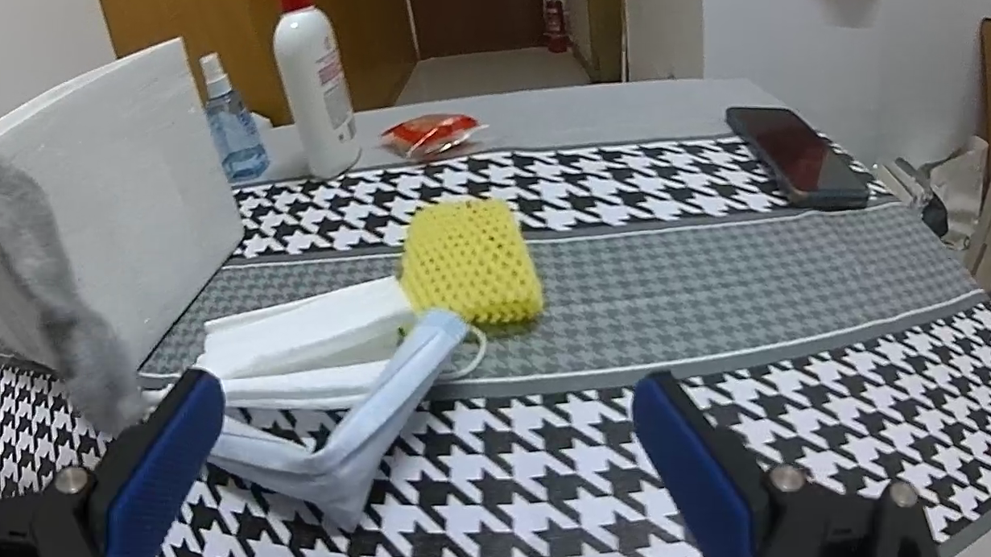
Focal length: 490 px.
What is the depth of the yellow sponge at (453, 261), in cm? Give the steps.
True size: about 7.3 cm
Endpoints: (402, 261), (532, 261)
Size in the image = 532 - 402 = 130 px
Depth = focal length * true size / size in the image = 490 * 7.3 / 130 = 27.5 cm
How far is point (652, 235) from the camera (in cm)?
27.9
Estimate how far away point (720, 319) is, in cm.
21.1
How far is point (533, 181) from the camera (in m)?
0.36
